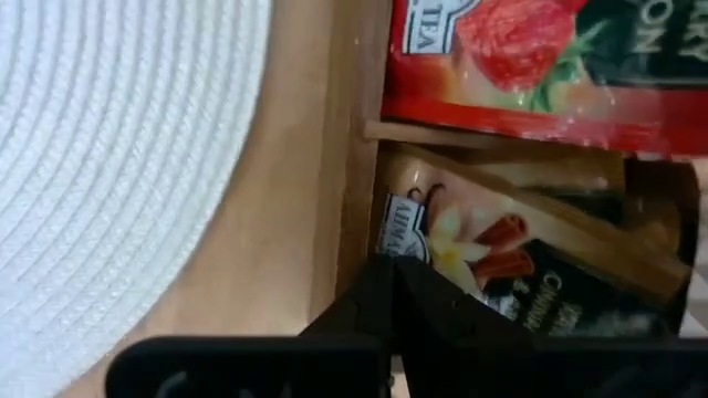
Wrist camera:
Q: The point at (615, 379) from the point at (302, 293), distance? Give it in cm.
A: 11.5
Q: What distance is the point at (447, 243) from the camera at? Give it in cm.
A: 9.3
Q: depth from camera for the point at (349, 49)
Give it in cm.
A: 12.5
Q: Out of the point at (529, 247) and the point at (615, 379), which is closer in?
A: point at (615, 379)
